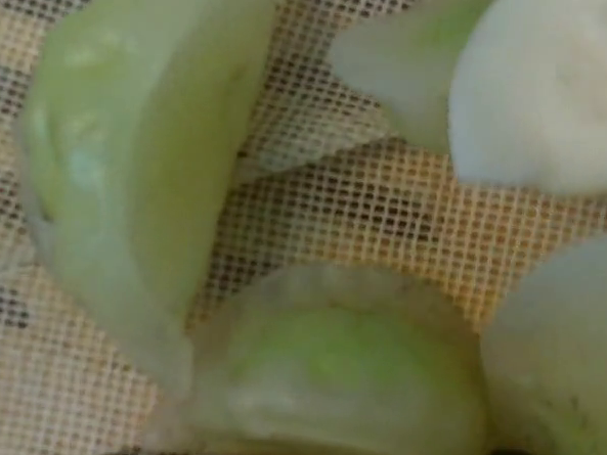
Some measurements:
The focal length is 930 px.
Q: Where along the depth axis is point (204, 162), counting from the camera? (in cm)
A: 11.3 centimetres.
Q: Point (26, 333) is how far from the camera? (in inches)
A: Maybe 5.0 inches.
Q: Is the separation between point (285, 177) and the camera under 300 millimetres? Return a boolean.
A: true
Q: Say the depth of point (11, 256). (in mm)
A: 128 millimetres, roughly.
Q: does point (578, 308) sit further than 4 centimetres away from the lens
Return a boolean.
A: true
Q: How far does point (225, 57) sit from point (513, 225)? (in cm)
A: 4.4 centimetres or so.
